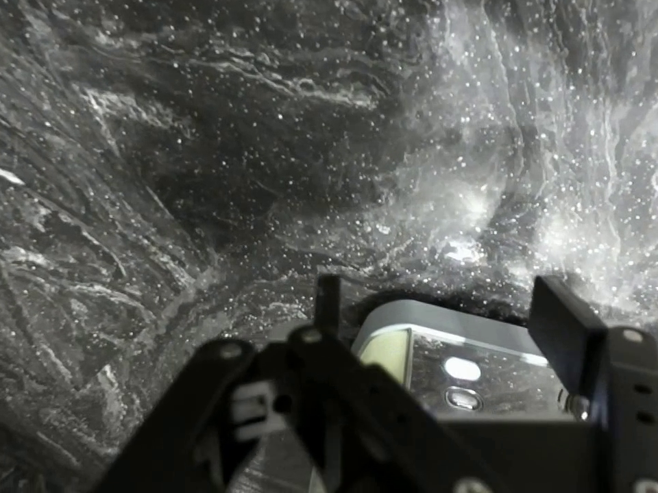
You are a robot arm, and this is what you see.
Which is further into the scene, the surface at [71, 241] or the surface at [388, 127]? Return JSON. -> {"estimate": "surface at [71, 241]"}
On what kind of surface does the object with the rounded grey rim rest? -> A dark, marbled stone-like surface
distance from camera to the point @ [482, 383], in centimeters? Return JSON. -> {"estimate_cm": 23.8}
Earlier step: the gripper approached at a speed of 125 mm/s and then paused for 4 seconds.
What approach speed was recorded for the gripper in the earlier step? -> 125 mm/s
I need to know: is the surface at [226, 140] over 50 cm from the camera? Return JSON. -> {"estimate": false}
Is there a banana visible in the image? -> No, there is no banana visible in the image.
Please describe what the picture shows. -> The picture shows a black robotic gripper above a dark, speckled stone-like surface with pale veins, with a partly visible object that has a rounded grey rim, a shiny reflective area and a pale yellowish section between the gripper's jaws.
